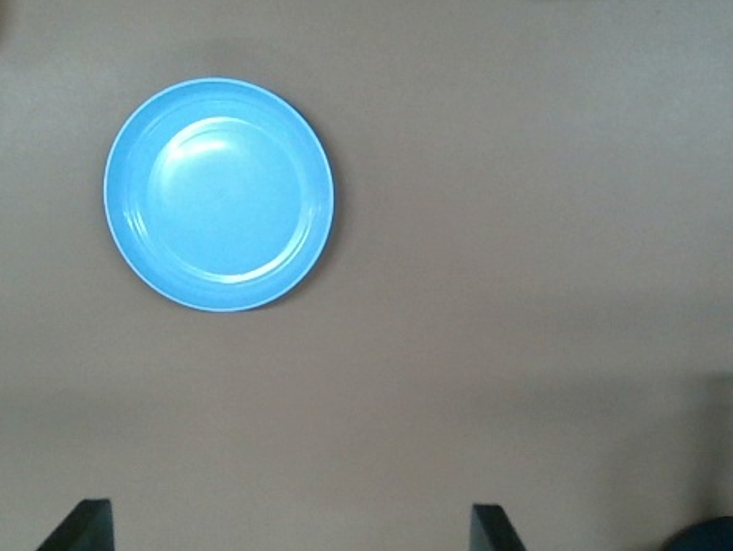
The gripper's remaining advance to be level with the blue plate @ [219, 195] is 40 cm.
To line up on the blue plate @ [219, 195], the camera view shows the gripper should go up.
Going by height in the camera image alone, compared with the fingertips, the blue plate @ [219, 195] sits higher.
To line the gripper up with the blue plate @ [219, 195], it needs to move 9 cm to the left.
